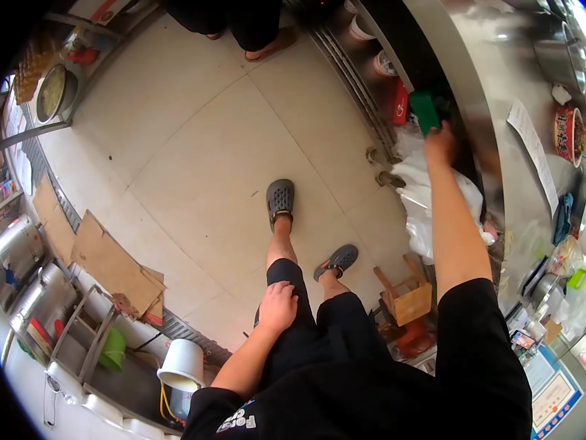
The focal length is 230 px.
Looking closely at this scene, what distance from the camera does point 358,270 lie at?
1.230 metres

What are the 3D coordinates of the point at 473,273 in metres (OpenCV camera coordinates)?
(0.258, 0.077, 0.243)

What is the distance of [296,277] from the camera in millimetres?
697

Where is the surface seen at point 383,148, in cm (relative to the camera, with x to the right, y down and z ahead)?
(34.1, -27.6, 78.6)

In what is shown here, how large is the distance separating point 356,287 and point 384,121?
0.950 metres

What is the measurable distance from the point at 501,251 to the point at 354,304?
524 millimetres

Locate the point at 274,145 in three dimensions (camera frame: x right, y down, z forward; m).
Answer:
(-0.084, -0.314, 0.927)

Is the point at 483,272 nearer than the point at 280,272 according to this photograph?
Yes

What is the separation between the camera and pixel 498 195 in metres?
0.267

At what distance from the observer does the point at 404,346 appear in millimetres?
1251

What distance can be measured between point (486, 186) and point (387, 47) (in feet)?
1.323

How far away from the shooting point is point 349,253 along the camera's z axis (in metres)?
1.140

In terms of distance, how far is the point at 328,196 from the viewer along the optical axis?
1049mm

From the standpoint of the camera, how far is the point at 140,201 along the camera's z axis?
0.949 meters

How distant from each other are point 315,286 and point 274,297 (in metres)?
0.707

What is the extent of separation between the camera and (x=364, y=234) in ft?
3.751

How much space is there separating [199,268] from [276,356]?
0.858 metres

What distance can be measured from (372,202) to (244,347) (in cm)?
90.3

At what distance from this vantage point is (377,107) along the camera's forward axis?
705 millimetres
